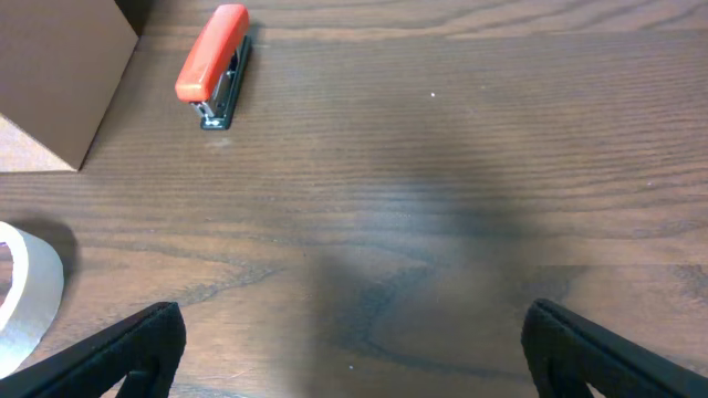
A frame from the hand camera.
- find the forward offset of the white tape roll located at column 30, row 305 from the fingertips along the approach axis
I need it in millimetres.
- Around 69 millimetres.
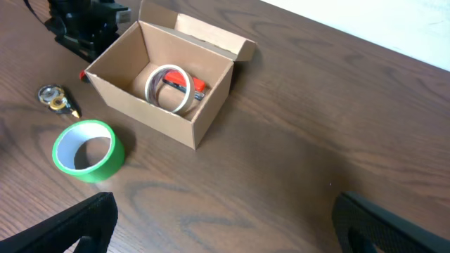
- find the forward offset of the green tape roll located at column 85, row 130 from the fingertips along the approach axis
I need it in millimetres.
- Around 260 millimetres.
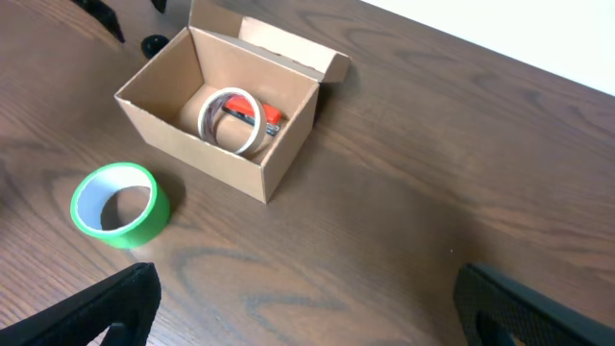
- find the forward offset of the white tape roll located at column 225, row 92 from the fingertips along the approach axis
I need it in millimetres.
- Around 339 millimetres.
